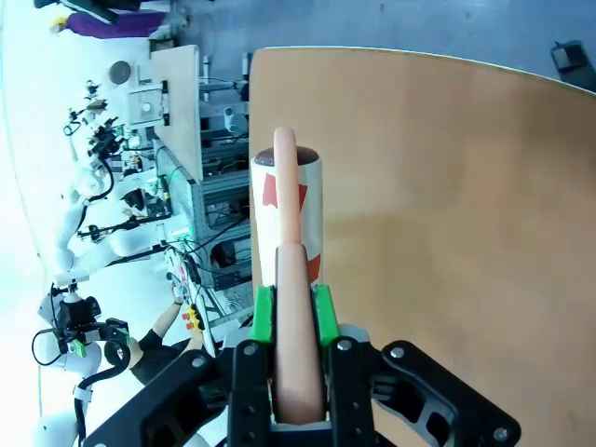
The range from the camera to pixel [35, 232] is 389.4 centimeters.
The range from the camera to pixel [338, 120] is 33.7 centimeters.
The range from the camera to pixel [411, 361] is 10.2 centimeters.
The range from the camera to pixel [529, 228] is 19.2 centimeters.
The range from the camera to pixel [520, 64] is 75.9 centimeters.
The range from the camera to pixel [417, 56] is 23.3 centimeters.
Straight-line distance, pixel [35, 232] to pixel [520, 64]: 549.5 centimeters.
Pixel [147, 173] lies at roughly 214.9 centimeters from the camera.
